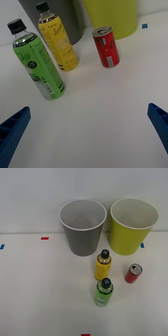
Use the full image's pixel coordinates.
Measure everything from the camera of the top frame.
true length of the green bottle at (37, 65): 20.8 cm
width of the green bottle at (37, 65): 5.9 cm
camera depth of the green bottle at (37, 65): 35.0 cm
